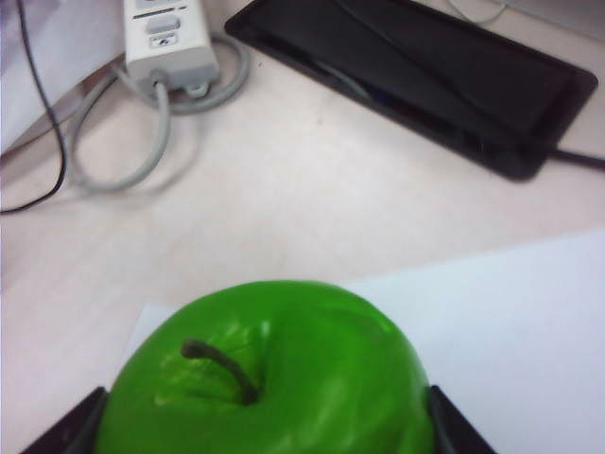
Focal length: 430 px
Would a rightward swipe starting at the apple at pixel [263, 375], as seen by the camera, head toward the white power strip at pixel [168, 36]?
no

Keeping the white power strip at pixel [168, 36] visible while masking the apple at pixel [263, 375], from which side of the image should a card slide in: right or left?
right

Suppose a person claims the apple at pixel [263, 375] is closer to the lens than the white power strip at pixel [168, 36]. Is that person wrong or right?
right

